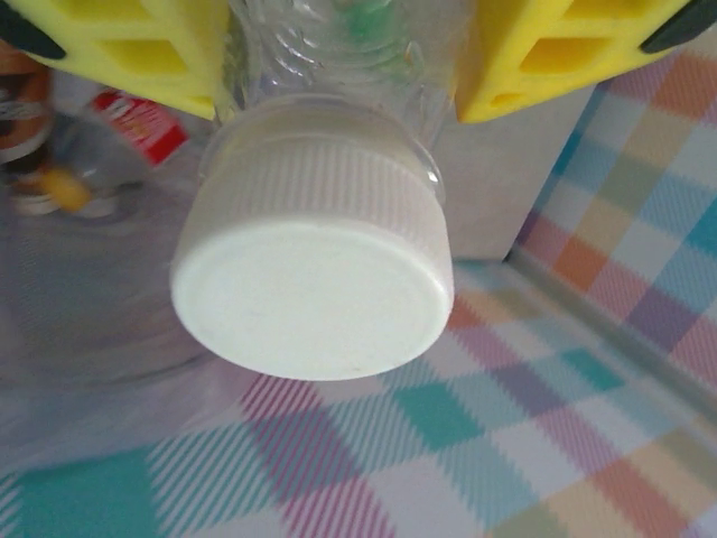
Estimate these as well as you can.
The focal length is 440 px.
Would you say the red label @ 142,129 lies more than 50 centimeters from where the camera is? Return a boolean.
false
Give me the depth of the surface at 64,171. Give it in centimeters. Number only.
29.8
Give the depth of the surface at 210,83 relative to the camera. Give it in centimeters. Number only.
7.1
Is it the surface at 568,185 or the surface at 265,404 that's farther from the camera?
surface at 568,185
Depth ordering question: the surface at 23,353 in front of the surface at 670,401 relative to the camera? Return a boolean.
true
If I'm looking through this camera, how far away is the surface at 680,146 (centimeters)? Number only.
72.6
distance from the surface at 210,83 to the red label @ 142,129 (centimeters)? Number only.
26.1
